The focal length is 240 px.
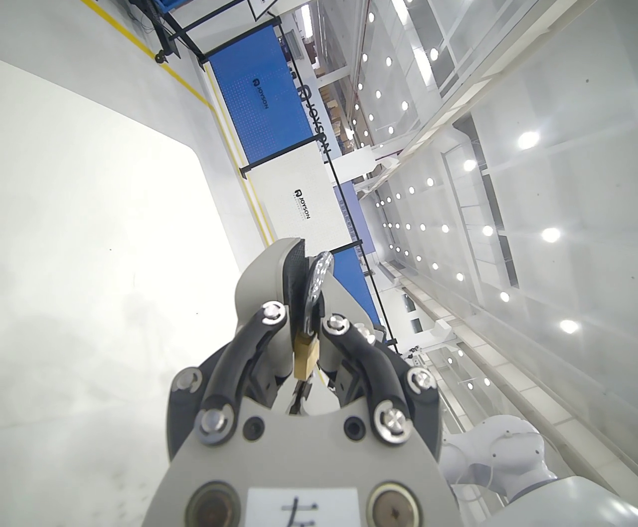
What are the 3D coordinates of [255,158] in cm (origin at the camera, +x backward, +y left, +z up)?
(-334.2, 77.8, 148.9)

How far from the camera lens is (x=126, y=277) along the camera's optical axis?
330 millimetres

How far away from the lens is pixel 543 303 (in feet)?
18.682

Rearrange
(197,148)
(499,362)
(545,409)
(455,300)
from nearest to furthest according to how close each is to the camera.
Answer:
(197,148), (545,409), (499,362), (455,300)

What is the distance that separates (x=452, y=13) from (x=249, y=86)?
584.6cm

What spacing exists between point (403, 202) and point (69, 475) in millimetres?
10539

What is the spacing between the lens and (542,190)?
16.715ft

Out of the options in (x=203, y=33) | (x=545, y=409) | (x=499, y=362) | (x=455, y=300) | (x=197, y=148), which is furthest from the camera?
(x=455, y=300)

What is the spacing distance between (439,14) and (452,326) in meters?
8.881

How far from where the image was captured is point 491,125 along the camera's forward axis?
5.804 metres

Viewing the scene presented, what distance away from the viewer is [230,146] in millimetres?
3313

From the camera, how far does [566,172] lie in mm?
4537

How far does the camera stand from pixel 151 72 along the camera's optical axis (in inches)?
75.25

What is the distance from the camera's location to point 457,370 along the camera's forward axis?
7.667m

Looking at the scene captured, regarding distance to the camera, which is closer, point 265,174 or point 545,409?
point 265,174

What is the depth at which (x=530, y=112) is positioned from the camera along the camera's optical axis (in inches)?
191.94

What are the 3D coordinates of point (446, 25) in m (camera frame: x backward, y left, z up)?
(-5.379, -3.382, 5.927)

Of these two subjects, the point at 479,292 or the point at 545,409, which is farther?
the point at 479,292

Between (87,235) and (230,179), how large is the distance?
2898mm

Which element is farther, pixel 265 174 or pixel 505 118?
pixel 505 118

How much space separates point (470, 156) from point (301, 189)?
19.719ft

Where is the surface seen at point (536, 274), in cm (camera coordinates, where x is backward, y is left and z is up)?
(-573.0, -570.7, -25.0)

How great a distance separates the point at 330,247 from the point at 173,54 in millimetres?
2891
